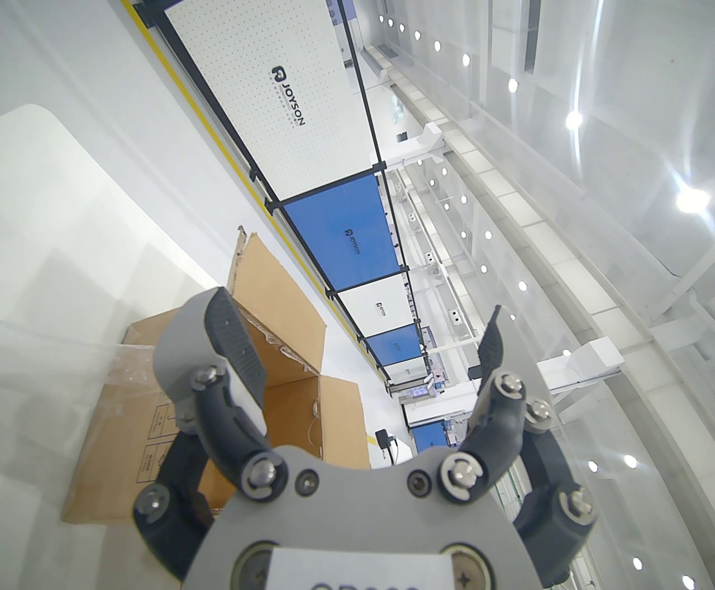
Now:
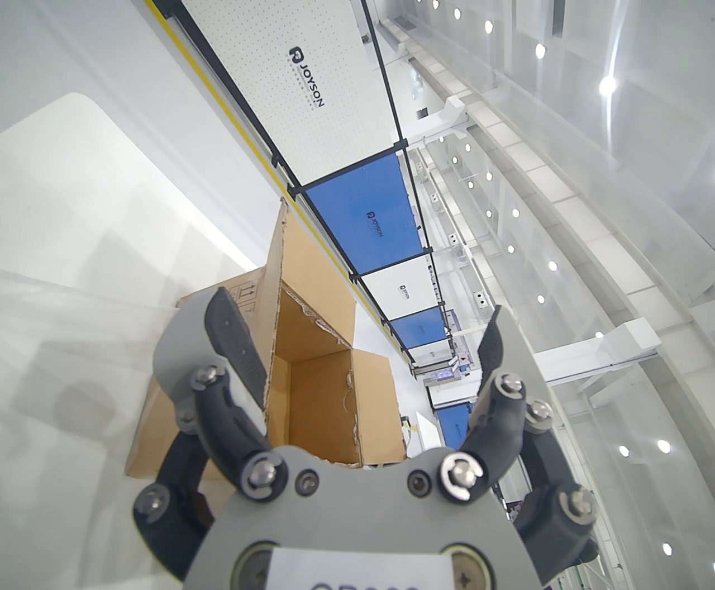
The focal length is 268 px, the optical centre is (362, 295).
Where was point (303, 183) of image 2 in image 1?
[281, 198]
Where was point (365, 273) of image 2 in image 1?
[341, 290]
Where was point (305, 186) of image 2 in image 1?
[283, 202]
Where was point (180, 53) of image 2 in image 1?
[160, 63]
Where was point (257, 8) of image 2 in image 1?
[242, 25]
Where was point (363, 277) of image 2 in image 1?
[340, 293]
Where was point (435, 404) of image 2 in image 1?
[411, 422]
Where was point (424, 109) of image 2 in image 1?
[404, 133]
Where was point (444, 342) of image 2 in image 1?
[420, 359]
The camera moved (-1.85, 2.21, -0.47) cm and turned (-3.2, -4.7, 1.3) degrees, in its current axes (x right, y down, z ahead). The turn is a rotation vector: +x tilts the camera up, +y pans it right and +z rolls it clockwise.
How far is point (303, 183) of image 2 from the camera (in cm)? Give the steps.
Same point in image 1: (281, 198)
Lens distortion: small
With the camera's turn undone = (281, 198) rotated by (3.2, 4.7, -1.3) degrees = (301, 185)
Parallax in x = 301 − 303 = -2 px, too small to triangulate
Depth by eye ≈ 248.1 cm
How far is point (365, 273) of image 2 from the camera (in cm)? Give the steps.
Same point in image 1: (341, 290)
Lens distortion: small
With the camera's turn undone = (341, 290) rotated by (3.2, 4.7, -1.3) degrees = (363, 275)
Parallax in x = 363 − 365 = -2 px, too small to triangulate
Depth by eye ≈ 352.0 cm
